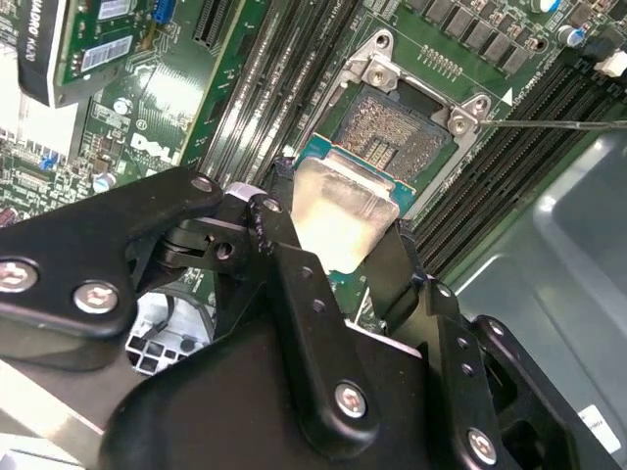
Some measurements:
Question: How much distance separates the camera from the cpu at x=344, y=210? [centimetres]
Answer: 14.5 centimetres.

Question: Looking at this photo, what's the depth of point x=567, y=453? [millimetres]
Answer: Around 79 millimetres.

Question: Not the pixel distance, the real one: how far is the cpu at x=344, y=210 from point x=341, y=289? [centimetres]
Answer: It comes to 11.5 centimetres.

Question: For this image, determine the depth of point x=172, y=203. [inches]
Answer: Point x=172, y=203 sits about 3.6 inches away.

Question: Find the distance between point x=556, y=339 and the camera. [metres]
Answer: I'd estimate 0.171 metres.

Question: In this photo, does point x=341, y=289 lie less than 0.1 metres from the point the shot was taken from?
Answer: no

